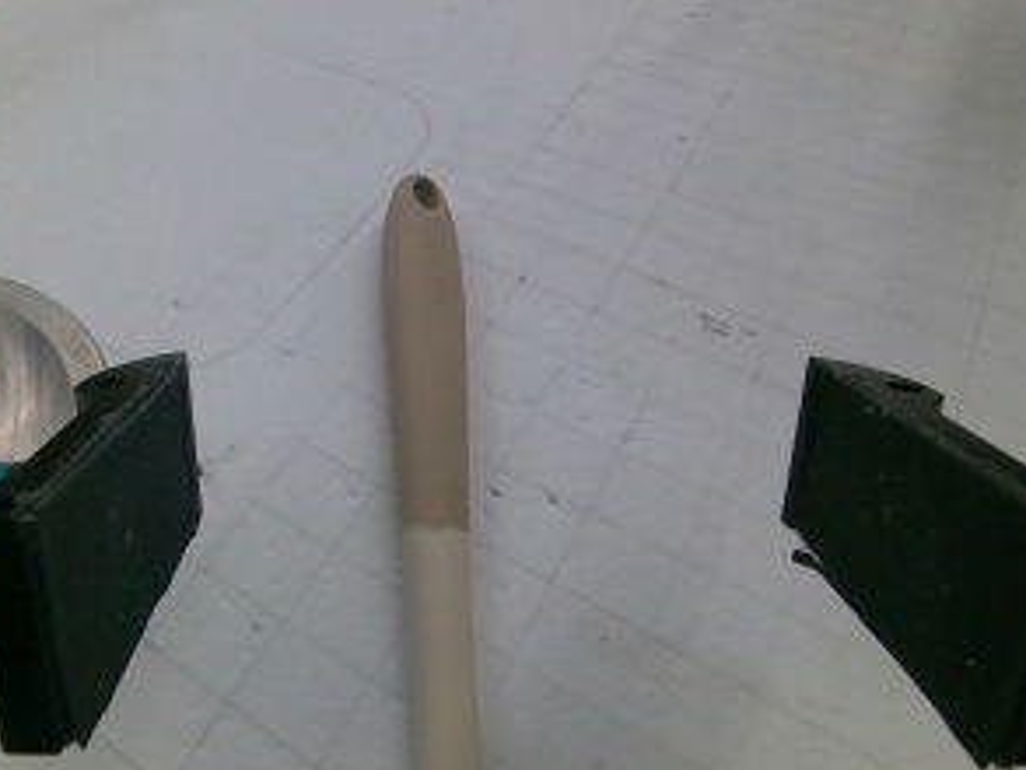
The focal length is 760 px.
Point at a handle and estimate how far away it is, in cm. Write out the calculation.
Location: (432, 428)
Edge pixels: (398, 480), (468, 476)
Span in the image = √((468 − 398)² + (480 − 476)²) = 70 px
True span ≈ 1.7 cm
Distance from the camera = focal length × true span / span in the image = 760 × 1.7 / 70 = 18.5 cm
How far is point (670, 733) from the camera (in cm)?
15.3
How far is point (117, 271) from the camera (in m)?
0.237
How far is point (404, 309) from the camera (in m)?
0.207
